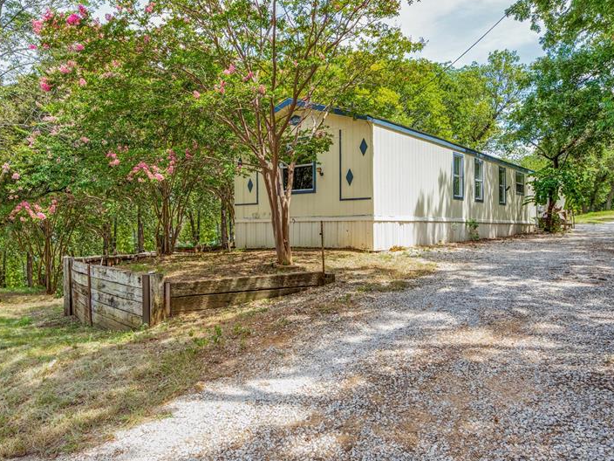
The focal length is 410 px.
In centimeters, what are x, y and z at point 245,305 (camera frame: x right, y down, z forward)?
(-91, 108, 591)

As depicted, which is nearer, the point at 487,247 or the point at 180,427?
the point at 180,427

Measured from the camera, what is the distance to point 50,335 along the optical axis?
234 inches

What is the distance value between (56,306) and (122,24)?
6770mm

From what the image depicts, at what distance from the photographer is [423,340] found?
13.3ft

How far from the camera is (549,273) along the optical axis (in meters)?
6.93

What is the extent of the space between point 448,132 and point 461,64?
3982mm

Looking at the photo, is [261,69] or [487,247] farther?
[487,247]

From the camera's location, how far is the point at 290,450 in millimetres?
2385

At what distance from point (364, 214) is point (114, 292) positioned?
239 inches

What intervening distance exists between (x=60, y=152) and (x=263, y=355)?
8.89 metres

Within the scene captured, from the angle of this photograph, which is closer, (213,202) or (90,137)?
(90,137)

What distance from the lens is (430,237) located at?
12045 mm

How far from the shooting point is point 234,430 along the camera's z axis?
2645mm

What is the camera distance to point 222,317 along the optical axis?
17.5 feet

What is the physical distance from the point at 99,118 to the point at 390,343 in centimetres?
706

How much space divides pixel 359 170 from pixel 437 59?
14104 millimetres

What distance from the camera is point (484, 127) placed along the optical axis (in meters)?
26.2

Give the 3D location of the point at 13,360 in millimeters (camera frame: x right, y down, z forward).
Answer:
(-3559, 1569, 4672)

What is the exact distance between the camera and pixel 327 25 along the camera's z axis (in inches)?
272

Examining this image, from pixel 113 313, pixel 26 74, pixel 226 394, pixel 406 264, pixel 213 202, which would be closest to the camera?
pixel 226 394

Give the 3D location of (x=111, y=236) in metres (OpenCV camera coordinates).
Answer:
(-8.92, 0.25, 17.90)

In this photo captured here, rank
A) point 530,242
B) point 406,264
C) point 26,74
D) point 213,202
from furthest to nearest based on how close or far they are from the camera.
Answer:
point 213,202 > point 530,242 > point 26,74 > point 406,264
